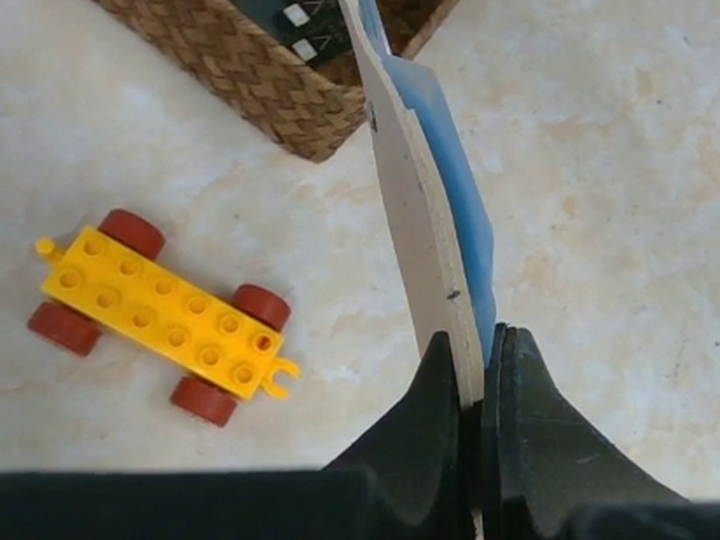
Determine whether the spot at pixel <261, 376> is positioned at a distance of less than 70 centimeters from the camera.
Yes
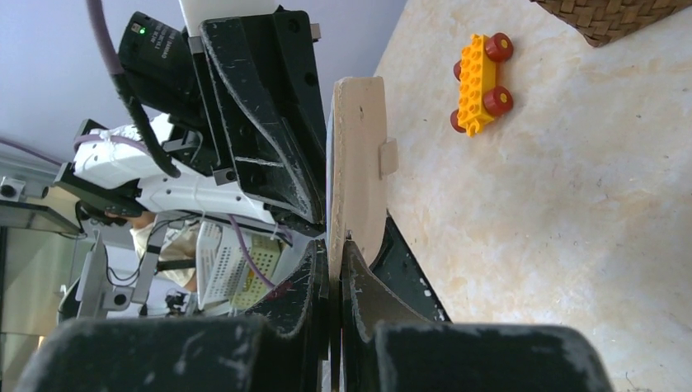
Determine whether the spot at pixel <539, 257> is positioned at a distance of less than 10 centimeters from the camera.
No
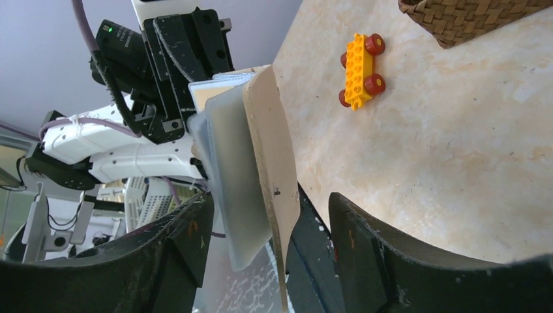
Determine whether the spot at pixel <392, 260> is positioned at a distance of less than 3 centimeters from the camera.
No
